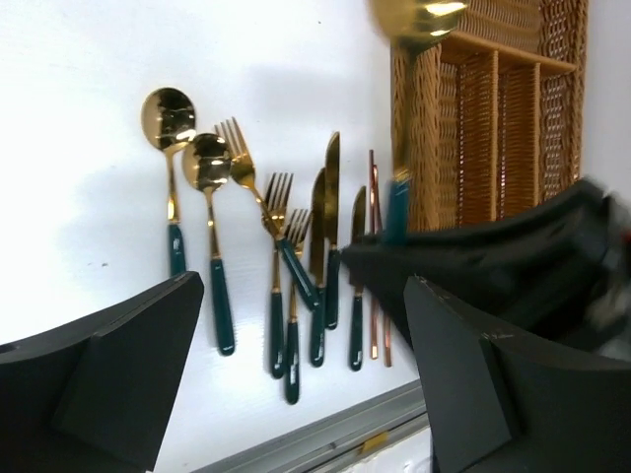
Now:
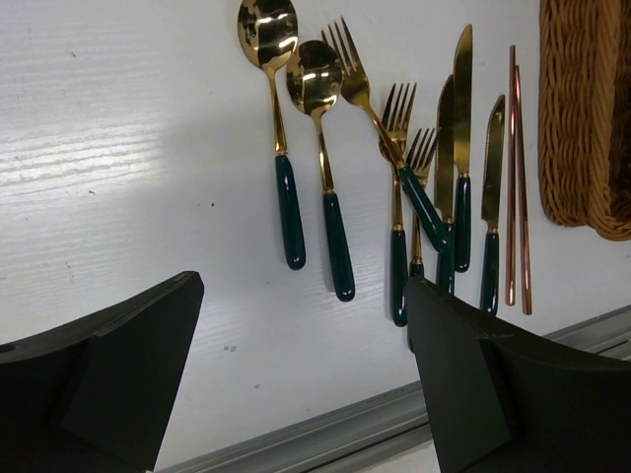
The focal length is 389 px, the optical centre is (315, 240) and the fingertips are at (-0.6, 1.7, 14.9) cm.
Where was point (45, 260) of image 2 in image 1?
out of view
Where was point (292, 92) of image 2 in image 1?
[187, 172]
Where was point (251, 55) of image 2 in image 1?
[153, 140]
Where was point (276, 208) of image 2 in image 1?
[165, 269]
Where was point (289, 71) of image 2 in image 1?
[185, 156]
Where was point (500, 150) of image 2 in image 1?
[362, 229]
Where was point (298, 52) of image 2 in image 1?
[194, 142]
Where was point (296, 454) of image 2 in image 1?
out of view
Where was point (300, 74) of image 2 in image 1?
[195, 159]
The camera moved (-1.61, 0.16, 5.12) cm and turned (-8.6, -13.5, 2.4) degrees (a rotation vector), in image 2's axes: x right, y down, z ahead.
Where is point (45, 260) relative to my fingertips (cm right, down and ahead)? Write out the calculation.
Match in image 1: out of view, so can't triangulate
Estimated depth ≈ 23.5 cm
Right of the camera ≈ -16.5 cm
Down from the camera ≈ 1.3 cm
Offset = (right, down, depth) - fingertips = (-16.5, 1.3, 23.5) - (-0.6, 1.7, 14.9) = (-15.9, -0.4, 8.6) cm
Between the fingers? no
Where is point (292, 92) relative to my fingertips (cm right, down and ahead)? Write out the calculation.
Match in image 1: (187, 172)
Lens distortion: small
Corrected for the turn = (187, 172) rotated by (8.6, 13.5, -2.4) degrees = (276, 118)
Parallax in y = 118 - 92 = 26 px
Pixels from centre = 118 - 240 = -122 px
Depth = (focal length · move down - pixels from centre · move ahead) / parallax = (389 · 0.16 - (-122) · 5.12) / 26 = (62.24 - (-624.64)) / 26 = 686.88 / 26 = 26.4 cm
Right of the camera = (x - centre x) · depth / focal length = (292 - 315) · 26.4 / 389 = -1.6 cm
Down from the camera = (y - centre y) · depth / focal length = (92 - 240) · 26.4 / 389 = -10.0 cm
Offset = (right, down, depth) - fingertips = (-1.6, -10.0, 26.4) - (-0.6, 1.7, 14.9) = (-1.0, -11.7, 11.5) cm
Between the fingers? no
